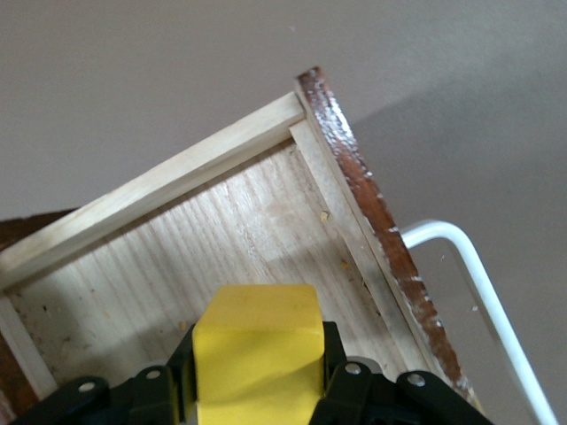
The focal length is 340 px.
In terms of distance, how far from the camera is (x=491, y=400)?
1.020 ft

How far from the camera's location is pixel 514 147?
280 mm

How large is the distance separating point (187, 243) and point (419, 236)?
131 millimetres

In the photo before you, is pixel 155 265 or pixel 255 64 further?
pixel 255 64

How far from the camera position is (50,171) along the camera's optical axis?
13.43 inches

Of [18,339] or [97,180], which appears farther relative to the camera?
[97,180]

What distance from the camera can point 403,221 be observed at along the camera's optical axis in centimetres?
30.1

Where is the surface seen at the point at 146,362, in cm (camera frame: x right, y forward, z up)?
(-8.9, 21.8, -9.5)

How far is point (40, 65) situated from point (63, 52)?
2.8cm

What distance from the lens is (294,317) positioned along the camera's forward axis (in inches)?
5.24

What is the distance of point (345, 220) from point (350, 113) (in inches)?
6.51

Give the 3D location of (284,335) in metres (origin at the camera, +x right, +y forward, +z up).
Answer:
(0.000, 0.125, -0.044)

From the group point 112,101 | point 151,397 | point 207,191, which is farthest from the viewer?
point 112,101

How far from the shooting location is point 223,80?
30.4cm

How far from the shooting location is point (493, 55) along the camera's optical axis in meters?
0.27

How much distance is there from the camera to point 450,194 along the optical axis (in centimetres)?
29.2

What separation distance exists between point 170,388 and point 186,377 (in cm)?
1.7

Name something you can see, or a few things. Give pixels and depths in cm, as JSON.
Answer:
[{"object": "block", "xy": [260, 355], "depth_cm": 12.6}, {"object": "drawer", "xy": [213, 239], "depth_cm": 20.6}]
